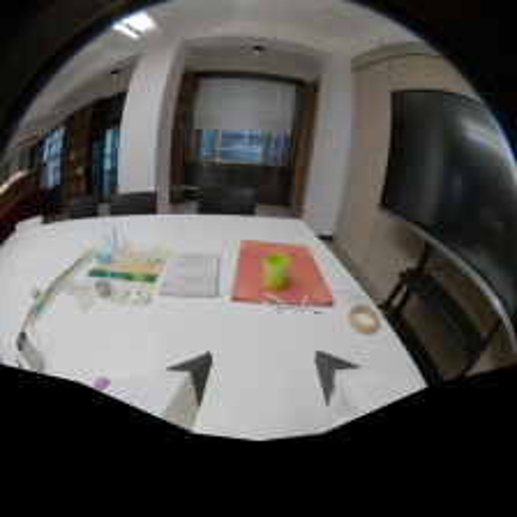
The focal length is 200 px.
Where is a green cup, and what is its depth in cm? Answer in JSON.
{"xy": [271, 271], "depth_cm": 54.8}
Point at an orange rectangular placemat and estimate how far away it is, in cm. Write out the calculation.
Pixel: (303, 278)
Edge pixels: (235, 270), (320, 275)
Size in pixels = √((320 − 235)² + (275 − 270)²) = 85 px
Physical size ≈ 29.1 cm
Distance from the camera = focal length × physical size / size in pixels = 200 × 29.1 / 85 = 68.5 cm
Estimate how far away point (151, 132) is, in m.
1.95
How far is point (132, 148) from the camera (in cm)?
200.4
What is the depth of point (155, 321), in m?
0.43
